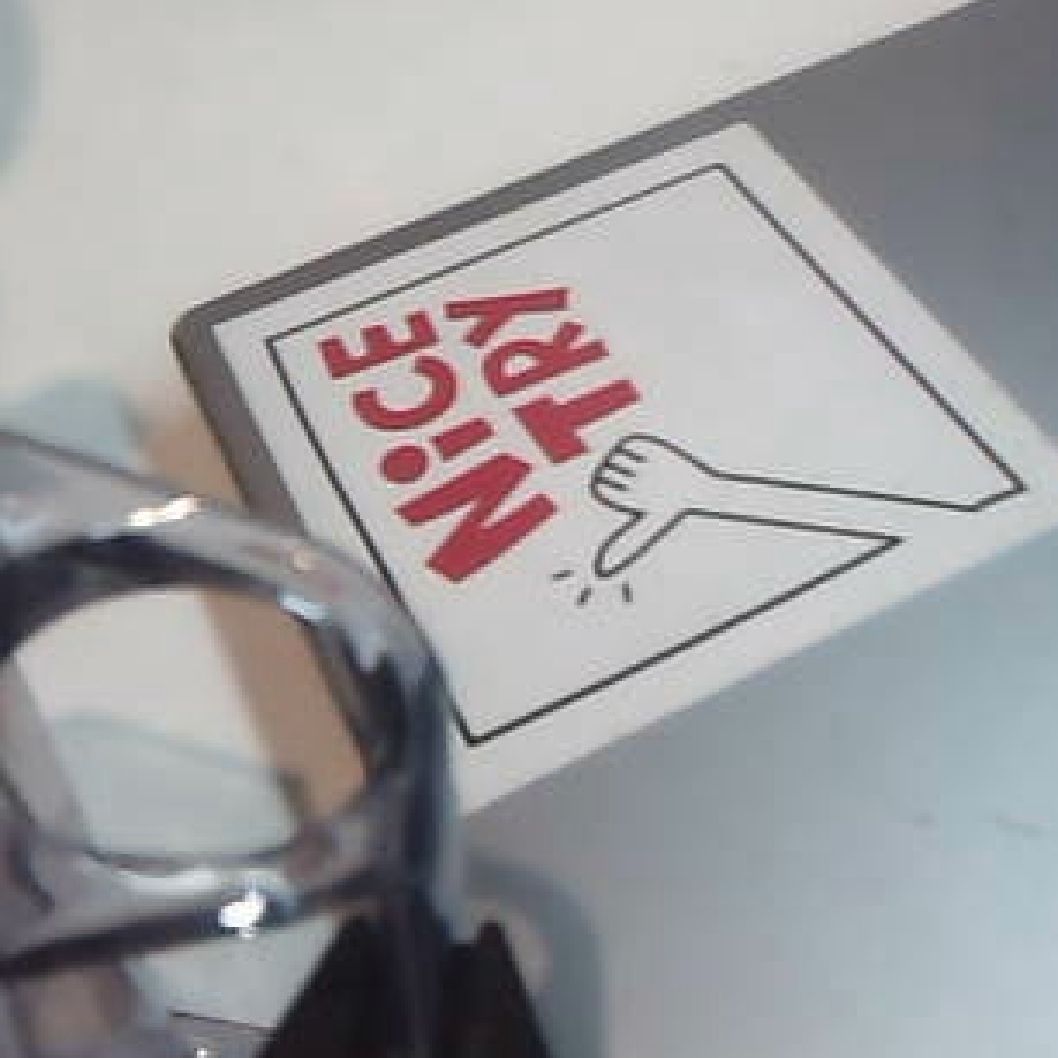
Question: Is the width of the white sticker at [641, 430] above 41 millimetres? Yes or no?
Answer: yes

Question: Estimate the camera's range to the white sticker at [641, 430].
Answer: ~8.3 inches

